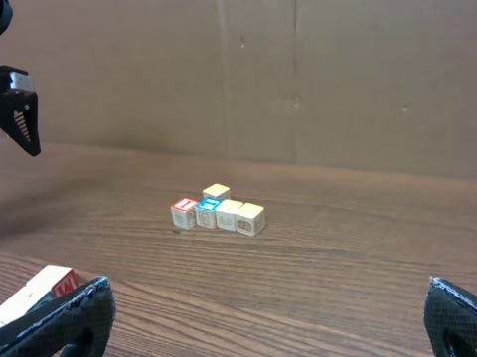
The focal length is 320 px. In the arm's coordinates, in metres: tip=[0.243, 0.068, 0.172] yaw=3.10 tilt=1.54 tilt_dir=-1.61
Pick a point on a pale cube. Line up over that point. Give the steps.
Pale cube: at (248, 216)
Where the gripper would land: below the image
Offset right in the image ≈ -0.034 m
Offset up in the image ≈ 0.286 m
Image right, in the arm's axes = (cos(yaw), sin(yaw)) = (cos(3.10), sin(3.10)) = (-0.999, 0.042)
Image up, in the arm's axes = (-sin(yaw), cos(yaw)) = (-0.042, -0.999)
Move = offset right × image right + offset up × image up = -0.034 × (-0.999, 0.042) + 0.286 × (-0.042, -0.999) = (0.022, -0.287) m
Target = tip + move = (0.243, 0.068) + (0.022, -0.287) = (0.265, -0.219) m
Length of the move = √(0.022² + (-0.287)²) = 0.288 m
Lined up before moving (within 0.02 m)? 0.288 ≥ 0.02, so no
